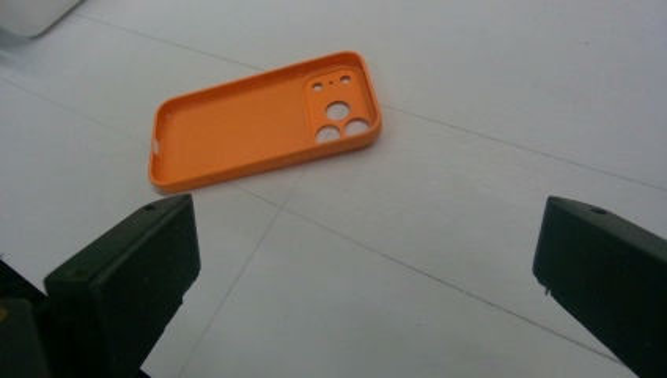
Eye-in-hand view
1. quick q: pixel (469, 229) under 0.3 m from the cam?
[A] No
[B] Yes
[B] Yes
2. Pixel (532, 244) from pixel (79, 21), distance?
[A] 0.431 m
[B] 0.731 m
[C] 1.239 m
[A] 0.431 m
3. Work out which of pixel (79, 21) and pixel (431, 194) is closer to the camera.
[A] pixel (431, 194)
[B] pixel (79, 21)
[A] pixel (431, 194)
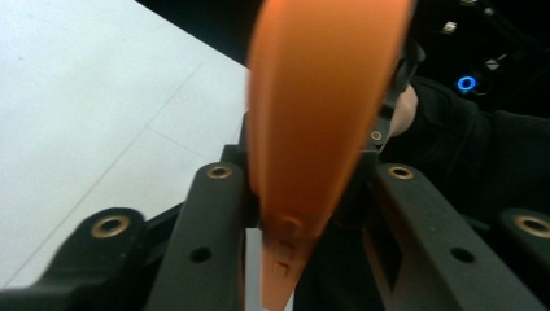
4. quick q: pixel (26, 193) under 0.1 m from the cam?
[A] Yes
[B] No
[B] No
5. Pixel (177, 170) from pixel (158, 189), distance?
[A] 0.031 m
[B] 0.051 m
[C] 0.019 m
[A] 0.031 m
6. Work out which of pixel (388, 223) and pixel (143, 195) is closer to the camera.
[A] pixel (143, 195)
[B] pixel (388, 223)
[B] pixel (388, 223)
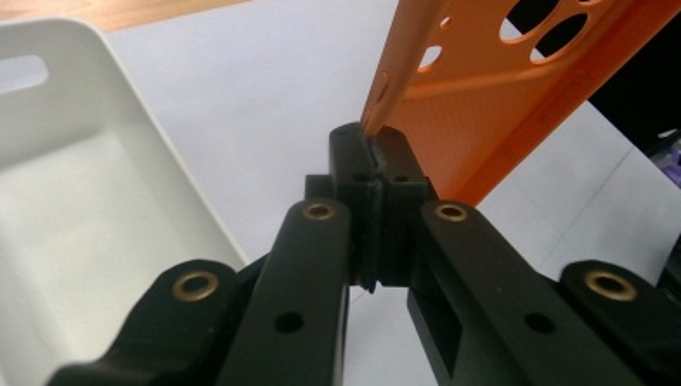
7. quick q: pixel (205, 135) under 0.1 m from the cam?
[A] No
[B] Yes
[A] No
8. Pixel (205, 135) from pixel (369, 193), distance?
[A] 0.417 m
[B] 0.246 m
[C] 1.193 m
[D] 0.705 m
[B] 0.246 m
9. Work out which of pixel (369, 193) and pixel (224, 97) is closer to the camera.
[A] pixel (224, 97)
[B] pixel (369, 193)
[B] pixel (369, 193)
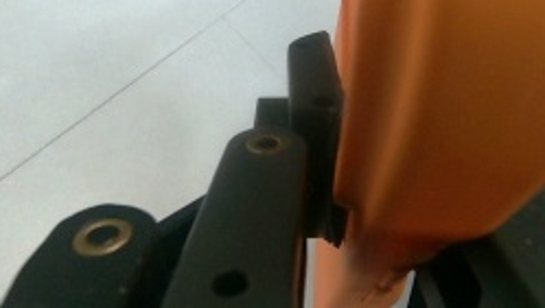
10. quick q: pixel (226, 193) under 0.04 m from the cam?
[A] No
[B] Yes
[A] No
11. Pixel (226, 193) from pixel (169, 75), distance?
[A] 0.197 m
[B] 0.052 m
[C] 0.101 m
[A] 0.197 m
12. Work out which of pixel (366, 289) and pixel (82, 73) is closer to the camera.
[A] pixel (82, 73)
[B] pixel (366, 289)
[B] pixel (366, 289)
